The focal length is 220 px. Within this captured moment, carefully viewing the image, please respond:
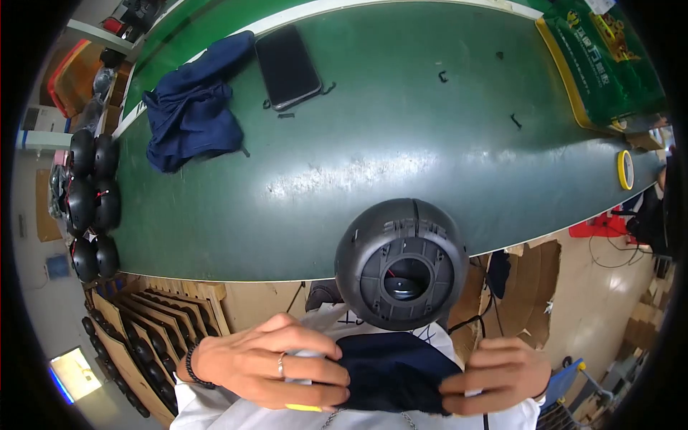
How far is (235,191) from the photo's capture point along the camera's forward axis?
285 millimetres

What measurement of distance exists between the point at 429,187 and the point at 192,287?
1.573m

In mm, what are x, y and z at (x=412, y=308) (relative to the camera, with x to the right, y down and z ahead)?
(59, 81, 173)

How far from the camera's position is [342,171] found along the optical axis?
0.257 metres

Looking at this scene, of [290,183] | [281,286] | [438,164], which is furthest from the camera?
[281,286]

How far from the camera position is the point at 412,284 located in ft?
0.674

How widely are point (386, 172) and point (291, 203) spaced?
12.2 cm

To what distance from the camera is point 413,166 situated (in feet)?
0.799

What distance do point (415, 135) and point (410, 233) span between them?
13.7 cm

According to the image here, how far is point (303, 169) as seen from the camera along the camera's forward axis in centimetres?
26.5

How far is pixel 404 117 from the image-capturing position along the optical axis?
0.239 meters

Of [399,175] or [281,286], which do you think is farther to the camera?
[281,286]

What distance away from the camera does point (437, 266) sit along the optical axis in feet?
0.546

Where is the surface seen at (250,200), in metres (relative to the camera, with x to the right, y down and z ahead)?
(-0.128, -0.019, 0.282)

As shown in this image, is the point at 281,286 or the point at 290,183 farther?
the point at 281,286

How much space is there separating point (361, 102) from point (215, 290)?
4.512 feet

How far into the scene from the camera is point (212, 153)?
0.285 meters

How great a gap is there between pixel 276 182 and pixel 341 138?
99 millimetres

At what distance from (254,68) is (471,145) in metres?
0.321

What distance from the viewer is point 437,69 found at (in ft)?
0.728

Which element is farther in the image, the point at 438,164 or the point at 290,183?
the point at 290,183

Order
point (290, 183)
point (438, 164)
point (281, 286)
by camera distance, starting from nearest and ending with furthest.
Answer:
point (438, 164), point (290, 183), point (281, 286)

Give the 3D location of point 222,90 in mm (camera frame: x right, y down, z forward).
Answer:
(-188, -188, 260)
